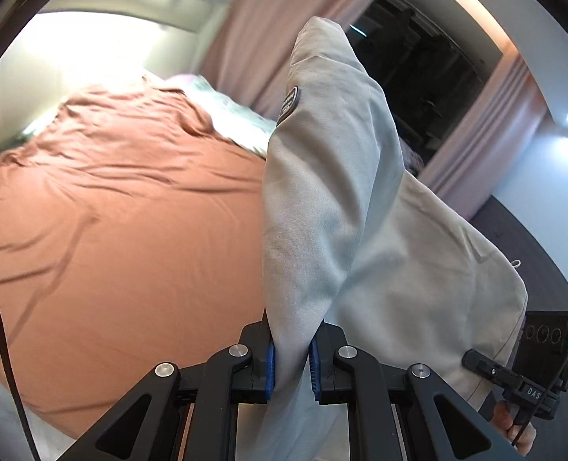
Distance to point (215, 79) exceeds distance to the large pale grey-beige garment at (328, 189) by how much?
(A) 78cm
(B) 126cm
B

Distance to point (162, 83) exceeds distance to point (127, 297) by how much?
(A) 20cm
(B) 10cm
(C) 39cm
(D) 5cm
C

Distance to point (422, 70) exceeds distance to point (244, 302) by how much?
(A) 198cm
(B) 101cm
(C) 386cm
B

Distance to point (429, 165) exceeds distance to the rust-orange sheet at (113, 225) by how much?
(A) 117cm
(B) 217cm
A

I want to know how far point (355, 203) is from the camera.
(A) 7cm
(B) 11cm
B

